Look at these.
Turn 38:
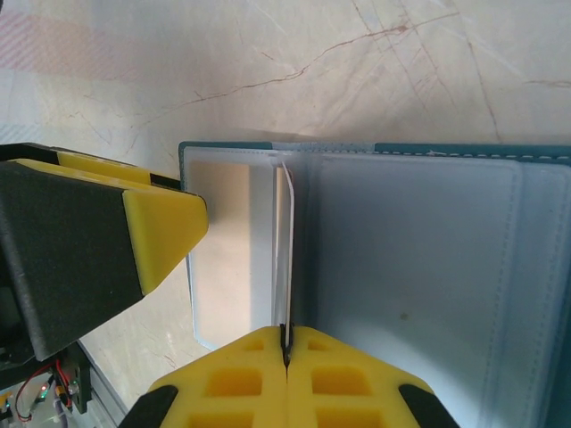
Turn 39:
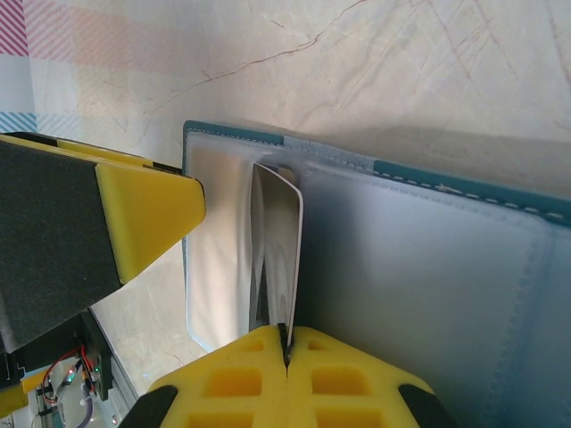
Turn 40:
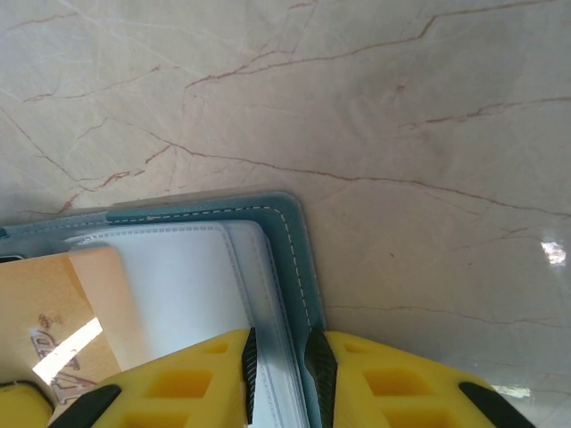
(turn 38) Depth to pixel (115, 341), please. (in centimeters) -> About 29.2 centimetres.
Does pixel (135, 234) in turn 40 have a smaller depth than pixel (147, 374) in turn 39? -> Yep.
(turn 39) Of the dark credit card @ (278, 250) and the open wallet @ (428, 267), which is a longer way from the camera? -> The dark credit card.
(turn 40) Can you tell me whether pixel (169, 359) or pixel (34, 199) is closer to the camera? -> Pixel (169, 359).
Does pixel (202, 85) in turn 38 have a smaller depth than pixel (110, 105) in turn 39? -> Yep.
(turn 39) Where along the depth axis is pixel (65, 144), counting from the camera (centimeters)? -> About 14.5 centimetres.
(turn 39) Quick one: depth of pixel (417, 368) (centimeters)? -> About 8.1 centimetres.
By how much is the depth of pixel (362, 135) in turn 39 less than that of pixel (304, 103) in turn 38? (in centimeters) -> 3.0 centimetres.
